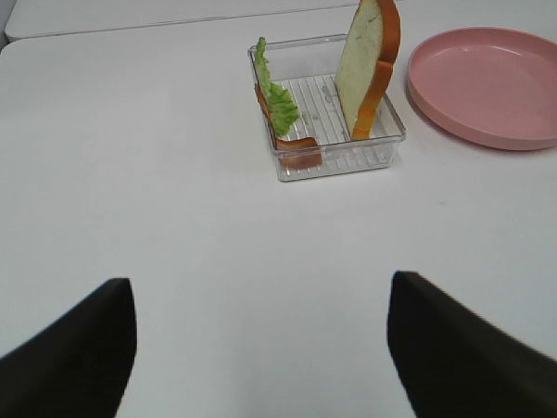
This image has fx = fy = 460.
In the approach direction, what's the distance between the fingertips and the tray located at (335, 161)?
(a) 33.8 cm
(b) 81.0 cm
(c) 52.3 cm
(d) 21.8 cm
(a) 33.8 cm

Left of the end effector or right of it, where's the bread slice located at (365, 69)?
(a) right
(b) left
(a) right

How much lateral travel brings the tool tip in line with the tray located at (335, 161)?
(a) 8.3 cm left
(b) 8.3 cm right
(b) 8.3 cm right

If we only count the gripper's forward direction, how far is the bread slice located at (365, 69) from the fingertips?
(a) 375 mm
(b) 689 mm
(a) 375 mm

